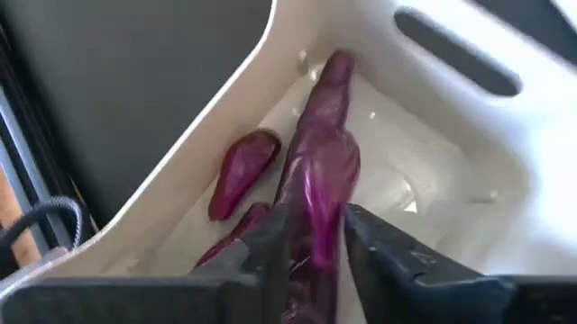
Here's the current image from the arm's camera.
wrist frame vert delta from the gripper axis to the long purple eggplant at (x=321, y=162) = up by 10 mm
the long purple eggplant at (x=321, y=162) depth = 137 mm
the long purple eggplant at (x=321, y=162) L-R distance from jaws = right by 4 mm
